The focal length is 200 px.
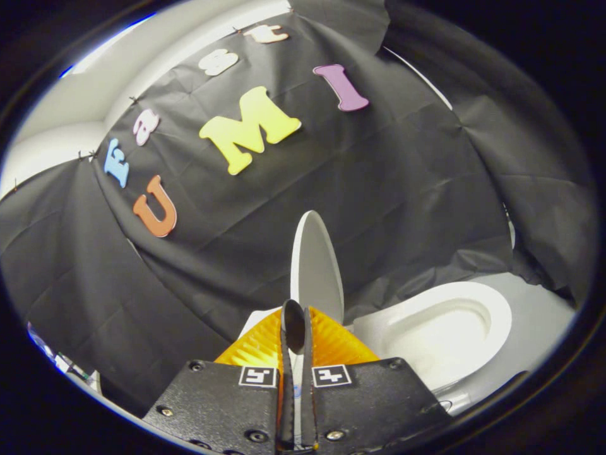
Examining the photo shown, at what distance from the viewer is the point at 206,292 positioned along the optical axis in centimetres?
109.0

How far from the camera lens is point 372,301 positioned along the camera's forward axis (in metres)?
1.132

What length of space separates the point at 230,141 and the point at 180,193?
1.266 feet

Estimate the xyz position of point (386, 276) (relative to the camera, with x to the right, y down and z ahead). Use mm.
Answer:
(476, 319, 1066)

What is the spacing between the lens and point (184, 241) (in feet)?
3.178

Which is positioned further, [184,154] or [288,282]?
[288,282]

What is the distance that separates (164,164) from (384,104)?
44.05 inches

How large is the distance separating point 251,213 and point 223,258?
0.335 meters

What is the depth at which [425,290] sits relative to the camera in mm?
974

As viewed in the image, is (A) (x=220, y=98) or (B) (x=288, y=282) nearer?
(A) (x=220, y=98)

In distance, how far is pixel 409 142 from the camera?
77.2 cm

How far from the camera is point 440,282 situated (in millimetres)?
937

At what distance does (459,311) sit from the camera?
0.378 metres

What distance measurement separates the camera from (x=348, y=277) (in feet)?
3.518

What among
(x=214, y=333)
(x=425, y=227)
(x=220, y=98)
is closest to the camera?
(x=220, y=98)

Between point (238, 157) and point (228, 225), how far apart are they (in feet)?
1.235

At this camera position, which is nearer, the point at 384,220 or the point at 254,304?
the point at 384,220

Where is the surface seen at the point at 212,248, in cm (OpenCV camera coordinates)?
(-47.7, 12.7, 99.4)

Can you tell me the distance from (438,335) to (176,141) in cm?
135.0

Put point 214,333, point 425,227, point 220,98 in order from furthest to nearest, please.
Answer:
point 214,333
point 425,227
point 220,98

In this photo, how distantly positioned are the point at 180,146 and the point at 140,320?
1137mm

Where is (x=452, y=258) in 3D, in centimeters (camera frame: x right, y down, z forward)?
(88.2, 20.6, 94.0)

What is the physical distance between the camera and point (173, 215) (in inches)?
35.72
